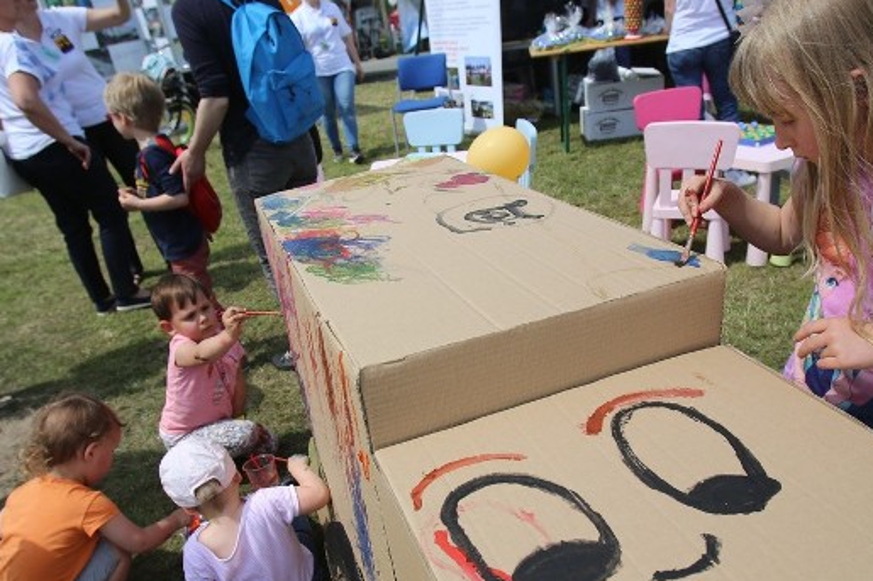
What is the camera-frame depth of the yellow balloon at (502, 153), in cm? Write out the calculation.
Opposite edges: (471, 143), (530, 160)
True size across the view ≈ 32.1 cm
Size in the image = √((530 - 471)² + (160 - 143)²) = 61 px
Focal length ≈ 670 px
Depth = focal length · true size / size in the image = 670 · 32.1 / 61 = 352.6 cm
